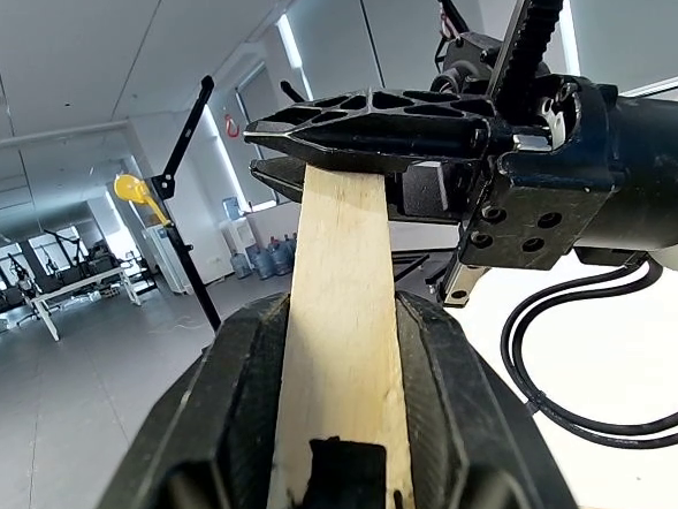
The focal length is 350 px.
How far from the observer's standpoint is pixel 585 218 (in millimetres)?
110

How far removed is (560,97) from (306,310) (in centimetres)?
10.5

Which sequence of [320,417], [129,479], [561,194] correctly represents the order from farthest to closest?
[561,194] → [320,417] → [129,479]

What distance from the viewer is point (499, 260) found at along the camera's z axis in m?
0.125

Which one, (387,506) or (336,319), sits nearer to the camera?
(387,506)

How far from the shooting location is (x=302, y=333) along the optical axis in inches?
3.35

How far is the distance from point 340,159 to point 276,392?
7.5 cm

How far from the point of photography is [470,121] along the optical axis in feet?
0.367

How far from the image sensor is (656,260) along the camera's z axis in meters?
0.137

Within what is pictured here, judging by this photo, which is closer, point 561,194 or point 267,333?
point 267,333

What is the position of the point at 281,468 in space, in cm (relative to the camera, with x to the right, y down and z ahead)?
(-1.2, 4.3, 6.9)

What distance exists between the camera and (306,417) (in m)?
0.074

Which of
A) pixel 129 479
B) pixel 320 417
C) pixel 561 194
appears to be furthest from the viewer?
pixel 561 194

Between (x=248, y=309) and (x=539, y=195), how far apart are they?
3.45 inches

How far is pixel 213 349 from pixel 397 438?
41 mm

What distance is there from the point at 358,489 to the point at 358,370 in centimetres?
2.3

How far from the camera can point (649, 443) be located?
0.140 metres

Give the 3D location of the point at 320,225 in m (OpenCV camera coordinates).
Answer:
(-0.006, -0.009, 0.106)

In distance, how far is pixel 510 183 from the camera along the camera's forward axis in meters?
0.101

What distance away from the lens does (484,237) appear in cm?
11.9

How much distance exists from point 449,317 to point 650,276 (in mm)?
137

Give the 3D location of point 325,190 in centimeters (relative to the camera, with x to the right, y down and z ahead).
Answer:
(-0.4, -2.0, 11.1)
